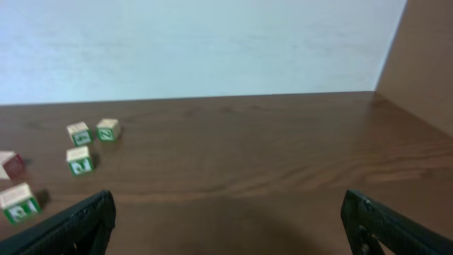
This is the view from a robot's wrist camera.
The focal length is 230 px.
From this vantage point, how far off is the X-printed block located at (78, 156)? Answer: About 351 mm.
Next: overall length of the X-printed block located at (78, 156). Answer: Somewhere around 42 mm.
